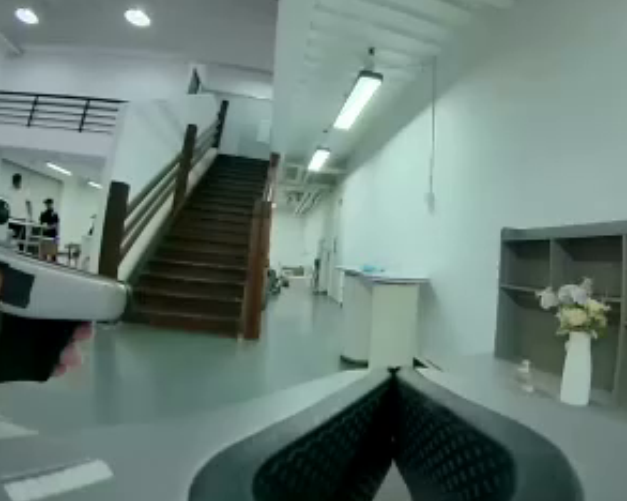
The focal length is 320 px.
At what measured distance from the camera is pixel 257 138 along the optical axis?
17.612ft

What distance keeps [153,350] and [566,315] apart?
2.627 metres

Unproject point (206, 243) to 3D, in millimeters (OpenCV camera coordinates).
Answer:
(-1300, -77, 3984)

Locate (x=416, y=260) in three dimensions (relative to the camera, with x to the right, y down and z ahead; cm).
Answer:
(79.8, 8.6, 245.0)

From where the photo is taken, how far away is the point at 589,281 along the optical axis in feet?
2.573

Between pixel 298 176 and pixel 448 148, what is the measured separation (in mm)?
3597

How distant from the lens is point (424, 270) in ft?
7.552

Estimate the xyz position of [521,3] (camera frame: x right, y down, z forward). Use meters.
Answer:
(1.095, -1.386, 1.235)

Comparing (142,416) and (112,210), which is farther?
(112,210)

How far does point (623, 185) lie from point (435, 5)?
5.899 feet

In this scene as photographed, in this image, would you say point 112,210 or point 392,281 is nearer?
point 392,281

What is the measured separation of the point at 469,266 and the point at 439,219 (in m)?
0.505

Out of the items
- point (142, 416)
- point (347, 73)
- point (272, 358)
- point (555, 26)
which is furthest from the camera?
point (347, 73)

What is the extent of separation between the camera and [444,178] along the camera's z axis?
2090mm

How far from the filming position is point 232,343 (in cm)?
285.1

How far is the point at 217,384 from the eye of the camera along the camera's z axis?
1971 millimetres

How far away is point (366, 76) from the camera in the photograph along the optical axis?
7.350 ft

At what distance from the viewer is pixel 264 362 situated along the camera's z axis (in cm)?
245.6

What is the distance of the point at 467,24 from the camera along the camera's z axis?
180.6 cm

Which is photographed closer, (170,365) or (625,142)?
(625,142)

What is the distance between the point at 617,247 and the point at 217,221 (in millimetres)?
4190

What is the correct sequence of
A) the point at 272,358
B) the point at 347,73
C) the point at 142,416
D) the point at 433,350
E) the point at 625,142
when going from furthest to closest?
1. the point at 347,73
2. the point at 272,358
3. the point at 433,350
4. the point at 142,416
5. the point at 625,142

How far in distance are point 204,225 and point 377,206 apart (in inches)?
88.59
